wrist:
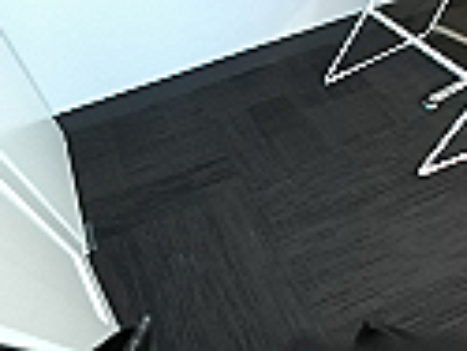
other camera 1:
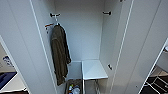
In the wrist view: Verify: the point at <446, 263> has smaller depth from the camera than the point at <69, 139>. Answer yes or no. yes
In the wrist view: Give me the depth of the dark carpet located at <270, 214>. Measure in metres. about 1.03 metres
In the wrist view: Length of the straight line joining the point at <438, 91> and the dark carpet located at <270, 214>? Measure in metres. about 0.81 metres
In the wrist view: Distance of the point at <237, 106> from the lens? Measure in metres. about 1.28 metres
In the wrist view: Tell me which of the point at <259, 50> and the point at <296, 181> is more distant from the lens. the point at <259, 50>
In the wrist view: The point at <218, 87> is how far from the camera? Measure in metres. about 1.34 metres
